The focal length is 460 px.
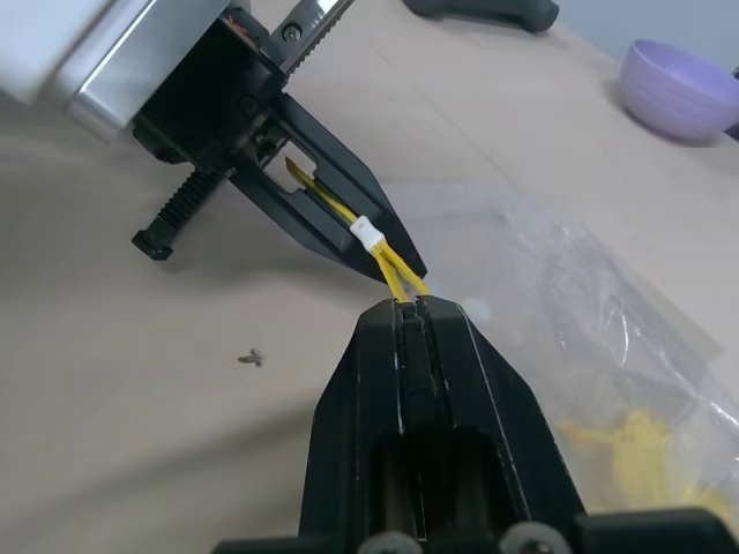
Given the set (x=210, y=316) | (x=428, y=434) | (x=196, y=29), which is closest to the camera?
(x=428, y=434)

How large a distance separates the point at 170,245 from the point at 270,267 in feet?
0.136

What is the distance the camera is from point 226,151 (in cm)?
14.6

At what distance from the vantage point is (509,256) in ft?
0.768

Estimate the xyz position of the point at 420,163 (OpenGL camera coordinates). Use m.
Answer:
(0.034, 0.069, -0.275)

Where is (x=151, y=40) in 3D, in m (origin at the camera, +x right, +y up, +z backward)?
(-0.044, 0.049, -0.094)

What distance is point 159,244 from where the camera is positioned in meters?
0.168

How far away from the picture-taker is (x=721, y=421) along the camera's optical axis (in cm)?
20.0

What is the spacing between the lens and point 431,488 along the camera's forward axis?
6.2 cm

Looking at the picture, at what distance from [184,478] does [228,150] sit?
0.102 metres

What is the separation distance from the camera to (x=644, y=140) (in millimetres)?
417

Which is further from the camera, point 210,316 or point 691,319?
point 691,319

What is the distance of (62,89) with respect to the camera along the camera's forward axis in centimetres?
8.9

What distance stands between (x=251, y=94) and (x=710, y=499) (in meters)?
0.222

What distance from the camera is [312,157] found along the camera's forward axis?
16.1 centimetres

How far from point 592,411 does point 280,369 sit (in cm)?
12.9

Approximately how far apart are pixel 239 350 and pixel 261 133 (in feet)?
0.253

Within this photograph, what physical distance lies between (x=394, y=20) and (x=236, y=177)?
358mm

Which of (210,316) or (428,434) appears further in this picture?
(210,316)

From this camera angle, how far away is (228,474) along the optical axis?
139 mm

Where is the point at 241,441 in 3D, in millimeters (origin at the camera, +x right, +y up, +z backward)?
(-40, -53, -146)

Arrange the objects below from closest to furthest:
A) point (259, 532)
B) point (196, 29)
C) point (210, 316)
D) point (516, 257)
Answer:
point (196, 29), point (259, 532), point (210, 316), point (516, 257)

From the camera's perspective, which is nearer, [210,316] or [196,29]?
[196,29]
